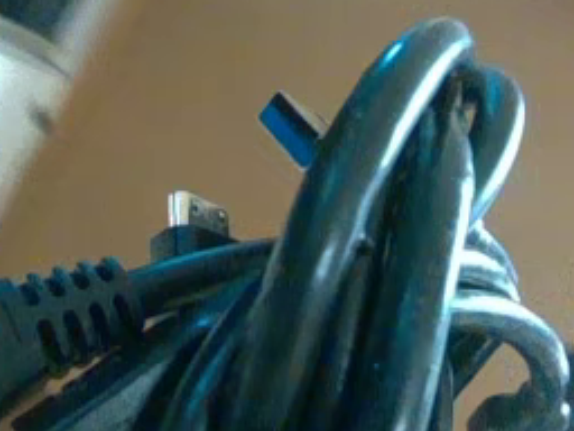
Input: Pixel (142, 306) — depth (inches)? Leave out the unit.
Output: 4.1
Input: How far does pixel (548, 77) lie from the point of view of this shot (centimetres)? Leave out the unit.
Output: 82.5
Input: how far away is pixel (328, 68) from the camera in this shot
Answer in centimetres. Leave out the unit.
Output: 88.6
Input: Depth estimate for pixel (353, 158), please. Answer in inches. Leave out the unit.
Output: 3.3
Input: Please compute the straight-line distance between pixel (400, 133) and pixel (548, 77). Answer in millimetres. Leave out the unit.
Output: 796
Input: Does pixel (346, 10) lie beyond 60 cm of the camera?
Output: yes
